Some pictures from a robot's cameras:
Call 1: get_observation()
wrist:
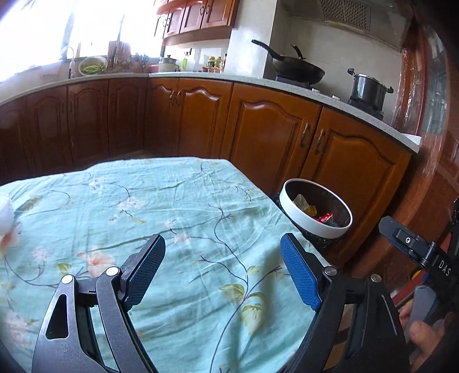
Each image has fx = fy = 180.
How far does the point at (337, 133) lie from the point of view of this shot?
~58.7 cm.
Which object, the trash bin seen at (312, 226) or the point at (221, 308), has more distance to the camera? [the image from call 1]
The trash bin seen at (312, 226).
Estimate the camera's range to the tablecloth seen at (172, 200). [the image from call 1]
~34.5 cm.
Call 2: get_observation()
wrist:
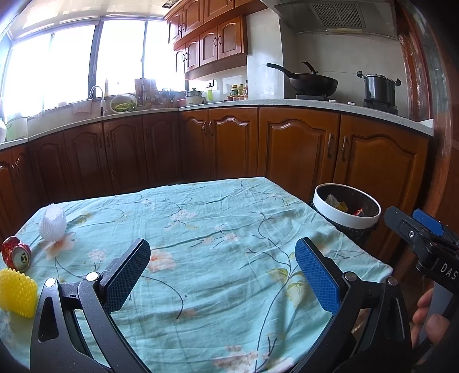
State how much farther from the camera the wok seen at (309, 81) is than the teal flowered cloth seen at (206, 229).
~43.4 cm.
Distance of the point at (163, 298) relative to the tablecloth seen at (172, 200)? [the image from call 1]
~20.3 cm.
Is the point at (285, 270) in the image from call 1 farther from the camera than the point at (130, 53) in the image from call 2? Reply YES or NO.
NO.
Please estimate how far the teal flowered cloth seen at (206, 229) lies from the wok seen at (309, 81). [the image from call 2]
~96.6 cm.
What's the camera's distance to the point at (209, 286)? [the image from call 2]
~21.3 cm.
